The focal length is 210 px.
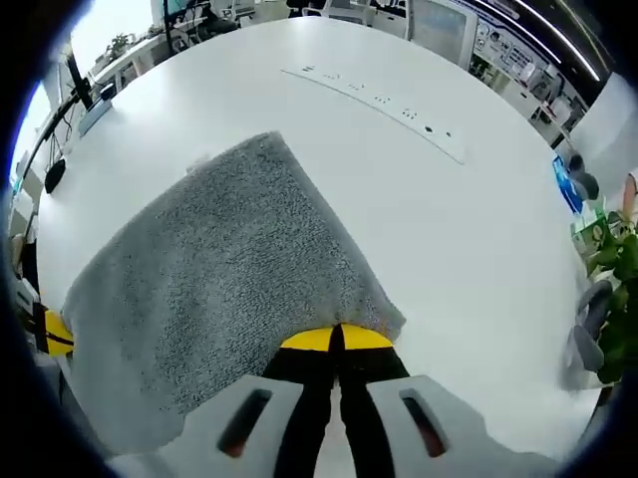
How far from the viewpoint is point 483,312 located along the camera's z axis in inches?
5.36

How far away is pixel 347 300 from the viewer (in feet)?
0.365

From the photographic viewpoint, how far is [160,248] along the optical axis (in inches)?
4.30

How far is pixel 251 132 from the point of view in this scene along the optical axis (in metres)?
0.179

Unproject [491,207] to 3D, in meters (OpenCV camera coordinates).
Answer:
(0.182, -0.029, 0.185)

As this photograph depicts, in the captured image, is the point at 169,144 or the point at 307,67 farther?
the point at 307,67

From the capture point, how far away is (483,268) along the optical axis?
15.3 cm

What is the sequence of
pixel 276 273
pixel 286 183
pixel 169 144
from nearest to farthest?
pixel 276 273
pixel 286 183
pixel 169 144

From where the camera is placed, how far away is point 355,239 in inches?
5.83

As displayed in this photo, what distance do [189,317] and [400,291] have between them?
13.7 centimetres

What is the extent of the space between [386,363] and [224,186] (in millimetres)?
138

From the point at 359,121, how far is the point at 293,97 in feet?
0.285

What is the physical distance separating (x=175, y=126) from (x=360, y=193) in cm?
22.8

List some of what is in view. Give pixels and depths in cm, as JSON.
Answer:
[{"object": "towel", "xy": [209, 269], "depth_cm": 10.9}]

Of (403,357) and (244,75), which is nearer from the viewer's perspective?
(403,357)

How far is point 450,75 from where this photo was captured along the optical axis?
36.6cm

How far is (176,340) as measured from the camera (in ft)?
0.295

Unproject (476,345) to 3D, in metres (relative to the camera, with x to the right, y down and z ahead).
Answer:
(0.120, 0.092, 0.124)
